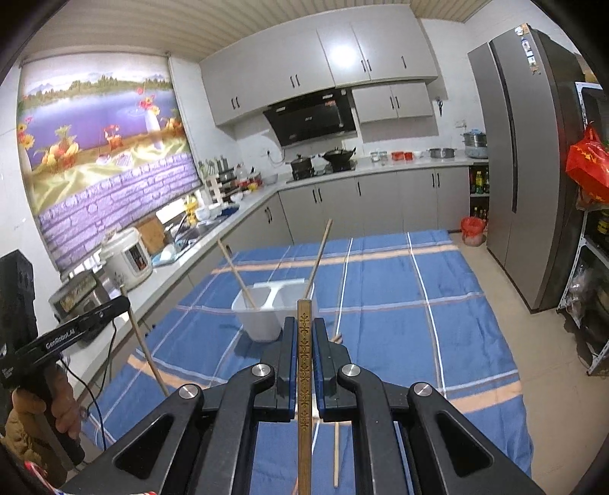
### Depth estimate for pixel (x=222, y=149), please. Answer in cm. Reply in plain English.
Along the camera's viewing axis, pixel (x=222, y=149) is 237.0 cm out.

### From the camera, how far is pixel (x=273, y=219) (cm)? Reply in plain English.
The range from the camera to pixel (x=273, y=219) is 217.4 cm.

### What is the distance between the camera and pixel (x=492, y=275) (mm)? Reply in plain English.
From the lens, pixel (x=492, y=275) is about 1389 mm away.

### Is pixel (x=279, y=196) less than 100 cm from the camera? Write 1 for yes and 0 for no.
0

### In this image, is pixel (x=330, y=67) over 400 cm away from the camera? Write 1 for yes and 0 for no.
0

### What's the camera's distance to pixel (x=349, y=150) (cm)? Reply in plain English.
Along the camera's viewing axis, pixel (x=349, y=150) is 219.1 cm out.

